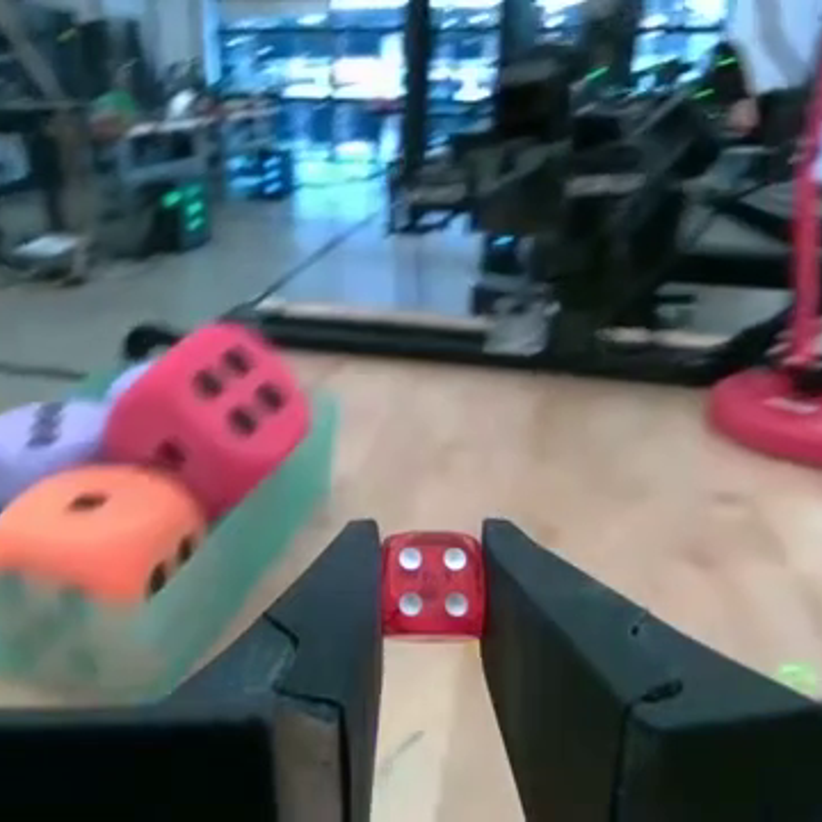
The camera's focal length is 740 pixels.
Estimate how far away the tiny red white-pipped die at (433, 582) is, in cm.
9.6
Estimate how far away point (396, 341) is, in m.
0.76
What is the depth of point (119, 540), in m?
0.32
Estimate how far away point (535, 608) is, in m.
0.08
